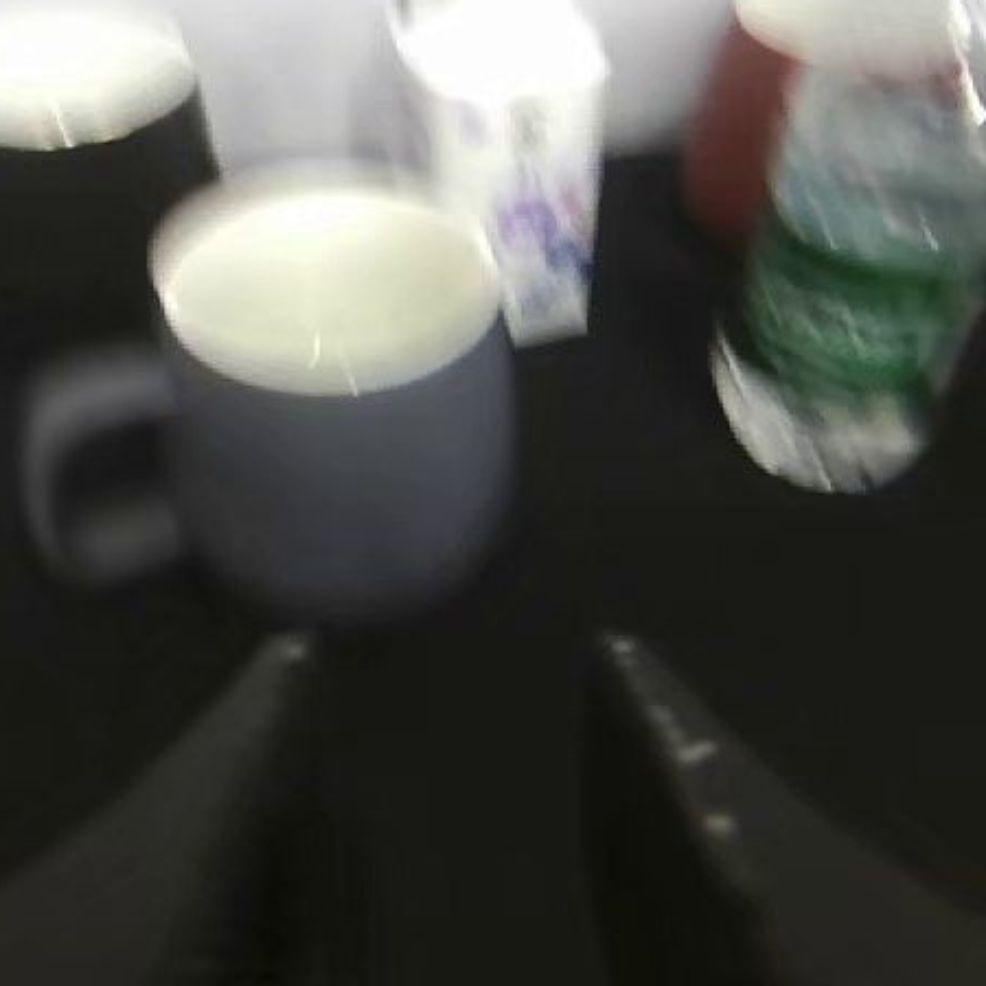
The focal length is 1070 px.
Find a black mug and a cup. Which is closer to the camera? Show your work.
Black mug: at (40, 268), depth ≈ 31.1 cm
Cup: at (327, 395), depth ≈ 22.1 cm
Comparison: 22.1 < 31.1
Closer to the camera: cup
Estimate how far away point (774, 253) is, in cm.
28.0
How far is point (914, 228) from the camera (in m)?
0.255
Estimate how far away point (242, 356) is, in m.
0.224
